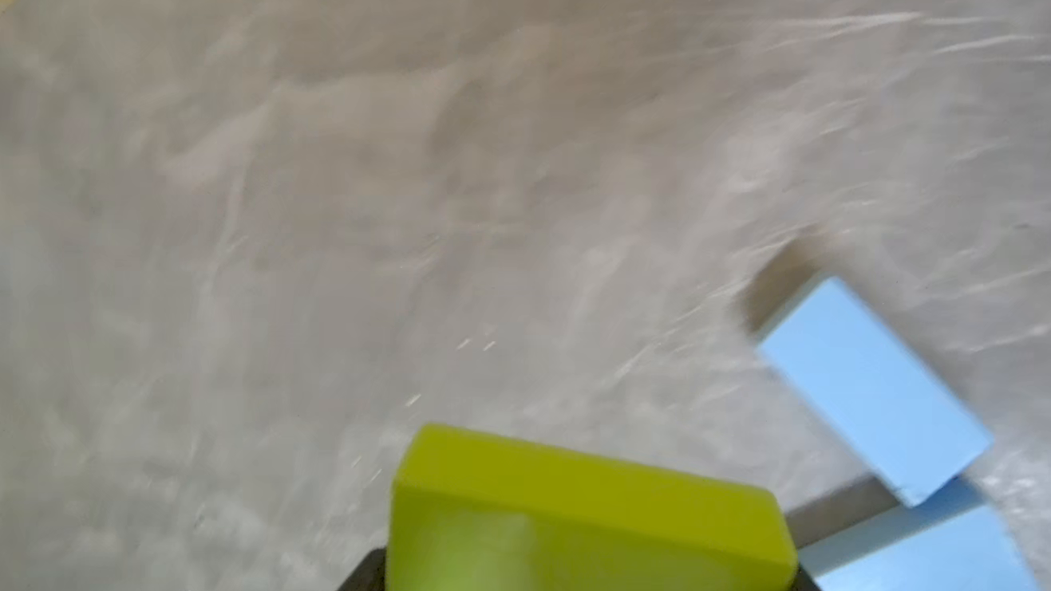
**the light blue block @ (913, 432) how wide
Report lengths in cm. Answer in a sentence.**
The width across the light blue block @ (913, 432) works out to 2.9 centimetres.

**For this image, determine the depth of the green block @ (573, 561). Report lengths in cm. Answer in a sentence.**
The green block @ (573, 561) appears at a camera distance of 7.5 centimetres.

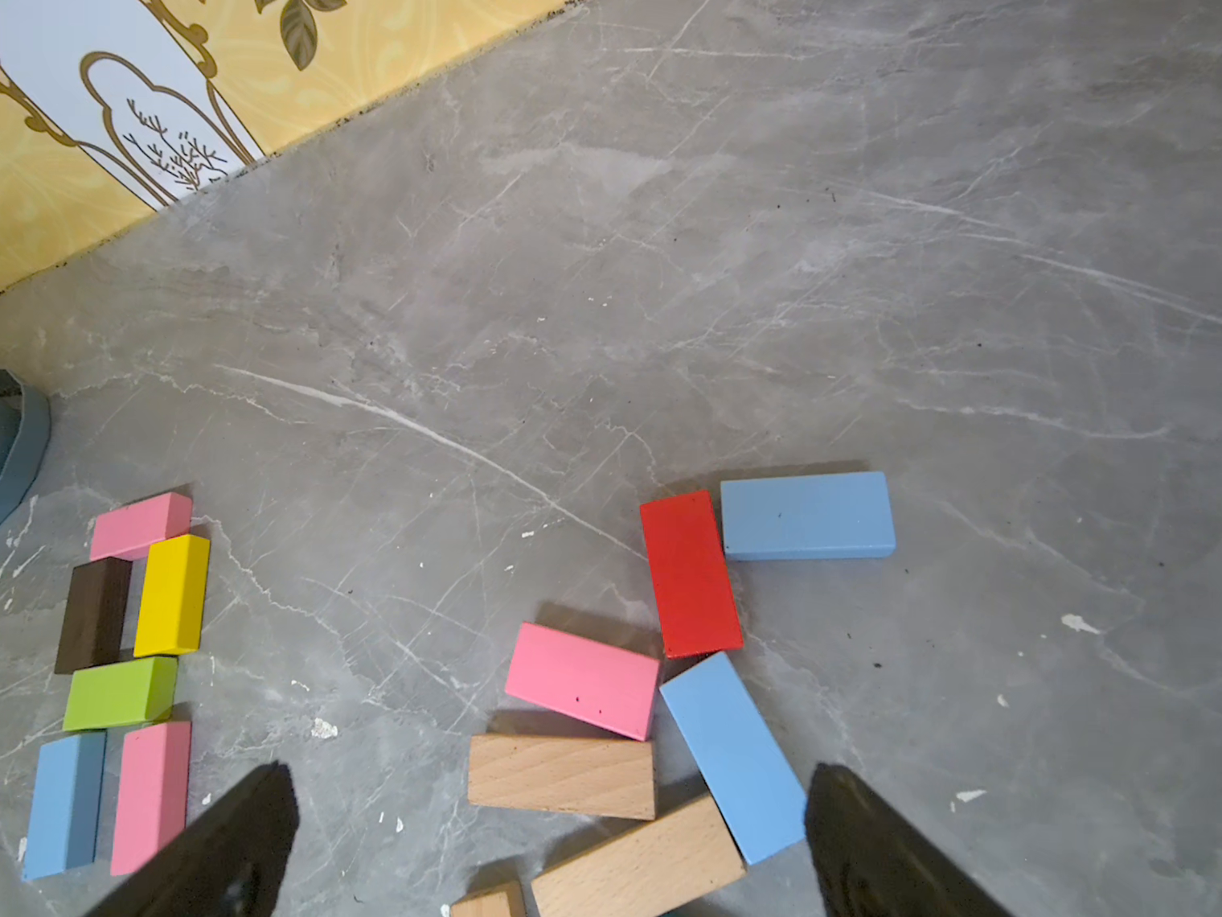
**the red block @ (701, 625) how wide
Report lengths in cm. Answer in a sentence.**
The width across the red block @ (701, 625) works out to 2.9 centimetres.

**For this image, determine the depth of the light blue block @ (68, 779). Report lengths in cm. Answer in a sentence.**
The light blue block @ (68, 779) appears at a camera distance of 28.8 centimetres.

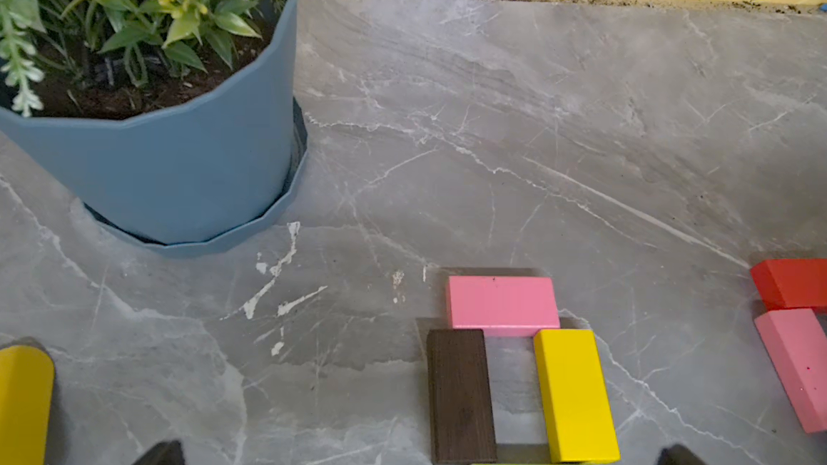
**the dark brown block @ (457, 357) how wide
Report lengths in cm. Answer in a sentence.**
The width across the dark brown block @ (457, 357) works out to 2.9 centimetres.

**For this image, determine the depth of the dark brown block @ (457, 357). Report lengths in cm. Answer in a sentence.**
The dark brown block @ (457, 357) appears at a camera distance of 24.6 centimetres.

